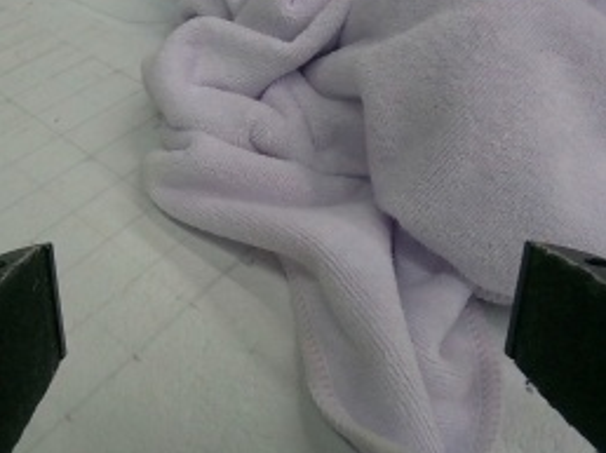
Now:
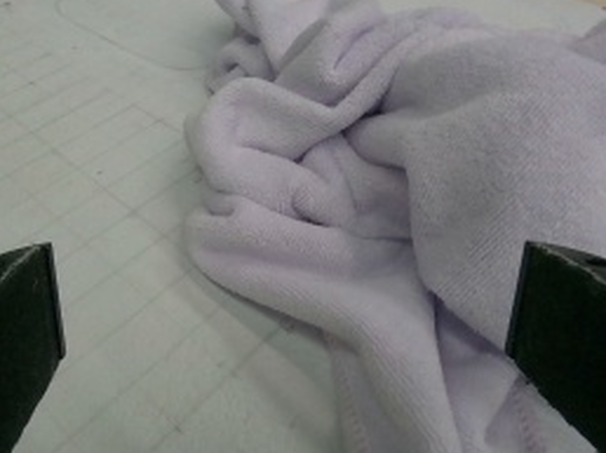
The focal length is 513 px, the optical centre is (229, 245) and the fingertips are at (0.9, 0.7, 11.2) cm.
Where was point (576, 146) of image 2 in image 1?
[523, 59]
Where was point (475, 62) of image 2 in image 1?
out of view
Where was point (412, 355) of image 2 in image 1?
[367, 270]
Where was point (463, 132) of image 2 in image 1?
[415, 50]
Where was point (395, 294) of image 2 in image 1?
[352, 216]
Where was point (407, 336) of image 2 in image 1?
[363, 252]
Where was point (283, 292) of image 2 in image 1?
[240, 219]
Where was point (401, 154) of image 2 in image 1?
[356, 79]
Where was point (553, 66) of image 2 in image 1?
out of view
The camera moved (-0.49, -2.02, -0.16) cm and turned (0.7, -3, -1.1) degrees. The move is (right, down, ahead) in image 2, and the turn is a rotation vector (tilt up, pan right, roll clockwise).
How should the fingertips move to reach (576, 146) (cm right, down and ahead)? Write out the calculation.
In image 1: (523, 59)
Lens distortion: small
With the camera's turn undone = (523, 59) rotated by (-0.7, 3, 1.1) degrees = (562, 66)
Parallax in y = 66 - 146 = -80 px
Pixels from centre = 66 - 245 = -179 px
Depth = (focal length * move down - pixels from centre * move ahead) / parallax = (513 * (-2.02) - (-179) * (-0.16)) / (-80) = (-1036.26 - 28.64) / (-80) = -1064.9 / (-80) = 13.3 cm
Right of the camera = (x - centre x) * depth / focal length = (576 - 229) * 13.3 / 513 = 9.0 cm
Down from the camera = (y - centre y) * depth / focal length = (146 - 245) * 13.3 / 513 = -2.6 cm
Offset = (right, down, depth) - fingertips = (9.0, -2.6, 13.3) - (0.9, 0.7, 11.2) = (8.1, -3.3, 2.1) cm
Between the fingers? no
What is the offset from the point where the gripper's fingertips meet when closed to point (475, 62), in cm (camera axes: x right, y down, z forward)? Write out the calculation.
In image 1: out of view, so can't triangulate
Depth by eye ~ 14.8 cm
Right of the camera ~ 7.2 cm
Down from the camera ~ -5.4 cm
Offset = (right, down, depth) - fingertips = (7.2, -5.4, 14.8) - (0.9, 0.7, 11.2) = (6.3, -6.1, 3.6) cm
Between the fingers? no
